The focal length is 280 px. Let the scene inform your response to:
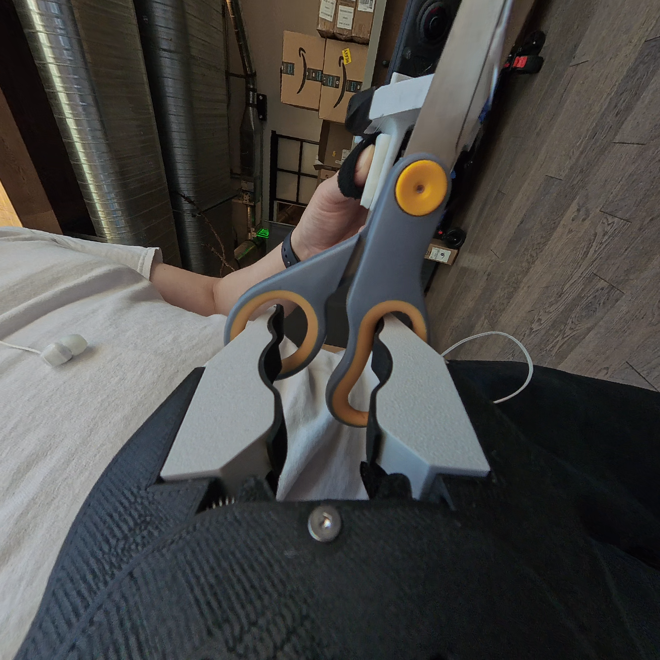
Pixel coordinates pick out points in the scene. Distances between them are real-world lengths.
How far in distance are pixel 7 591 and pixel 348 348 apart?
7.45 inches

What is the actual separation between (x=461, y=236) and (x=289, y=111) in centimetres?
358.2

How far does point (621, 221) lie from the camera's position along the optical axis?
967 millimetres

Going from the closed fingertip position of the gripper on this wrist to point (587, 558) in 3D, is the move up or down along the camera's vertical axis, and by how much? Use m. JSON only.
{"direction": "down", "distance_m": 0.054}

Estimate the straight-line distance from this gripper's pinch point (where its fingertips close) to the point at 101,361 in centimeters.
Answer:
19.1

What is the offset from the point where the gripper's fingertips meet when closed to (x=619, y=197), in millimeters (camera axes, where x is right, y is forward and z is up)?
(1040, 841, 463)

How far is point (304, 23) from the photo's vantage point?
141.35 inches

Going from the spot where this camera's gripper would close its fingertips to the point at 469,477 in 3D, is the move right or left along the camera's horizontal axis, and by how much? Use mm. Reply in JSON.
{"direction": "right", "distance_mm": 33}

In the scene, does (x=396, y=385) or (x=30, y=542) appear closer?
(x=396, y=385)

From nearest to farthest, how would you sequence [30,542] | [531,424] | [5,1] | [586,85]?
1. [30,542]
2. [531,424]
3. [586,85]
4. [5,1]

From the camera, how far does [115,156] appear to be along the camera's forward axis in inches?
73.49

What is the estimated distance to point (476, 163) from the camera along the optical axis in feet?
7.774

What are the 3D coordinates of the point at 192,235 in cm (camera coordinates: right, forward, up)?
(-150.1, 302.7, 103.5)

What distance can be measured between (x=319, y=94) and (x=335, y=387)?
2.799 meters

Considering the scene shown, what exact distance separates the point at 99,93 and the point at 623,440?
8.853 ft

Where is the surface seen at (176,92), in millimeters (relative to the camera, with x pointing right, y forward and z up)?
(-1287, 2327, 1997)

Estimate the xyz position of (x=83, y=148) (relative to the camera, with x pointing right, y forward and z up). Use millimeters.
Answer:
(-1573, 1764, 1157)

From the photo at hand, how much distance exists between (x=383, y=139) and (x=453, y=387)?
0.136m

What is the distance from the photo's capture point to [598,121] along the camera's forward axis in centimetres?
116.0

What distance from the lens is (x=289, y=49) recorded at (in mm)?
2066

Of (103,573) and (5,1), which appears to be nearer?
(103,573)

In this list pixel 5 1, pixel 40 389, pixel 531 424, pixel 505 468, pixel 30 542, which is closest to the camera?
pixel 505 468

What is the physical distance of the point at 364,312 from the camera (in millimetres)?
113

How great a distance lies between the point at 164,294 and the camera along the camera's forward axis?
1.211 ft

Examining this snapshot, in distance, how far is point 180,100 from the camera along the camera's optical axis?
2.368 meters
